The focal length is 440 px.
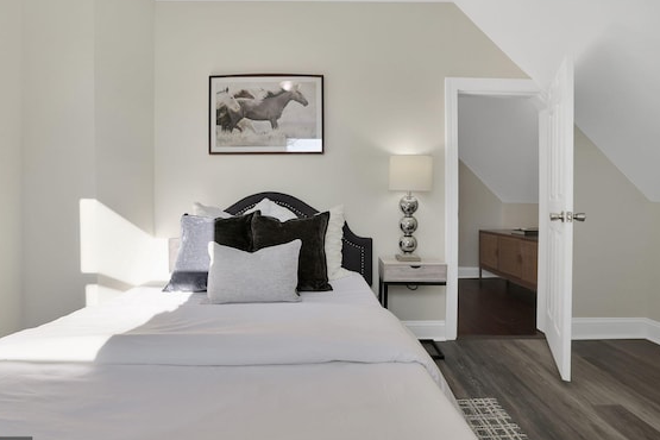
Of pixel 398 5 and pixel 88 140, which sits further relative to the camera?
pixel 398 5

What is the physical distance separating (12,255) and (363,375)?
2426 mm

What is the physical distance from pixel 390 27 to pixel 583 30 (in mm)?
1375

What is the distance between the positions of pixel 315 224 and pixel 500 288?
372 centimetres

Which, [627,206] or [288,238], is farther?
[627,206]

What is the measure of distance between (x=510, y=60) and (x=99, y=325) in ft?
11.1

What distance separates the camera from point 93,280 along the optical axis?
2.76 meters

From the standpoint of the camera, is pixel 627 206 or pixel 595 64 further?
pixel 627 206

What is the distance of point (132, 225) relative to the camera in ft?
10.2

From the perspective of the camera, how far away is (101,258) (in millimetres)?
2786

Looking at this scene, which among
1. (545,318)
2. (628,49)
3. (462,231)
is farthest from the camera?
(462,231)

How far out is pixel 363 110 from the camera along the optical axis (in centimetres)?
348

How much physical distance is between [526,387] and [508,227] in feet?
12.9

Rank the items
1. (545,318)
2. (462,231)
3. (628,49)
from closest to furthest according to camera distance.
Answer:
1. (628,49)
2. (545,318)
3. (462,231)

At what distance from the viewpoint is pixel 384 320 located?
6.12ft

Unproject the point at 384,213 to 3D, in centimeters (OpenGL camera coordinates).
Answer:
(44, 5, -351)

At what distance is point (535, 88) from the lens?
3.49 m

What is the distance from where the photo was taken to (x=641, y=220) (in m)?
3.55

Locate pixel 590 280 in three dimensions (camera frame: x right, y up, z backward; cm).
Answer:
(211, -48, -357)

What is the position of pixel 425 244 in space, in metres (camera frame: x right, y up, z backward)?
(0.76, -0.19, -3.53)

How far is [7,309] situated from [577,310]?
4055 mm

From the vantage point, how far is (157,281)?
9.97ft

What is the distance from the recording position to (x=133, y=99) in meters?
3.15
